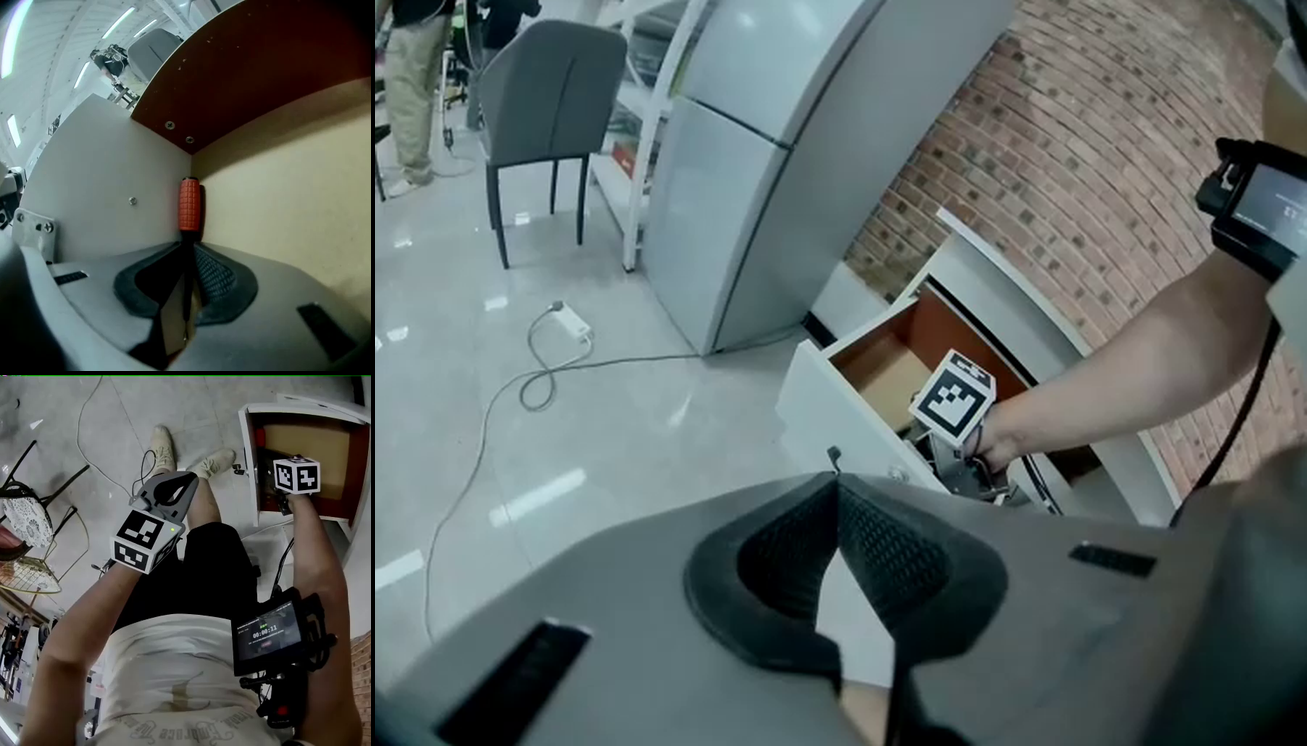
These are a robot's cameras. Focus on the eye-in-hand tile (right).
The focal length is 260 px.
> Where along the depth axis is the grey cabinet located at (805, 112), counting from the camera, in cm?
36.9
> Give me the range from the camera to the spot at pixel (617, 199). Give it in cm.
87.6
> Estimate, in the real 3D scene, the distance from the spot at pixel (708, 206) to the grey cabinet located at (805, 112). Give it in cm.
33.5
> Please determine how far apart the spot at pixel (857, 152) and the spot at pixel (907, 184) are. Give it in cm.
36.4
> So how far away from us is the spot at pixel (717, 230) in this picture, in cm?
56.1
